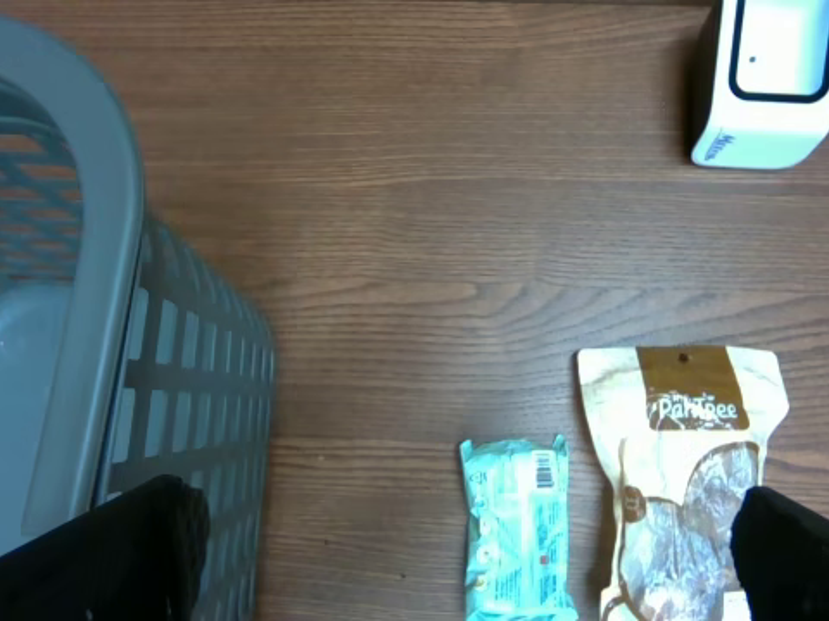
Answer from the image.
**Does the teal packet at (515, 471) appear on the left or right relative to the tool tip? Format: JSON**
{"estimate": "right"}

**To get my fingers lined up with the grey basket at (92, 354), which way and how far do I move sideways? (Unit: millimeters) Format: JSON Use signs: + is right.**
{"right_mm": -101}

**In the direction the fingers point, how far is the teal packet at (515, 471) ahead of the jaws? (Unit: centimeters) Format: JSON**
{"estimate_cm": 23.3}

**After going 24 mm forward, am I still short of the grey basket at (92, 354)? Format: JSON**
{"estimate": true}

